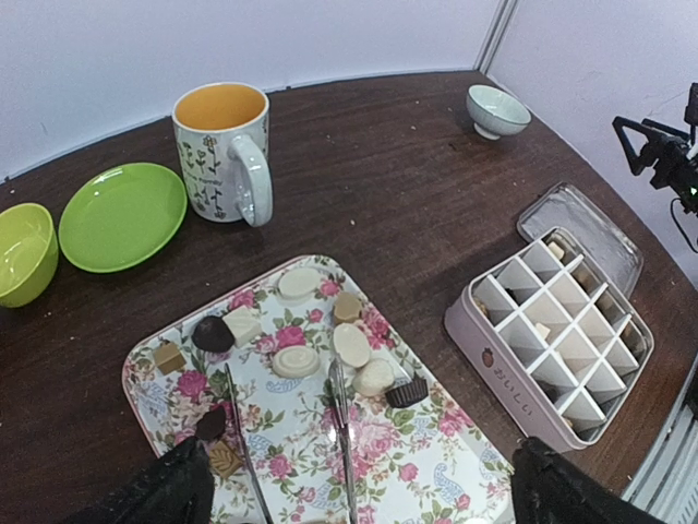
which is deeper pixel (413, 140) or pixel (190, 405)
Pixel (413, 140)
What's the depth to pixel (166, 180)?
36.6 centimetres
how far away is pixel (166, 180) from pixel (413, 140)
33.8 centimetres
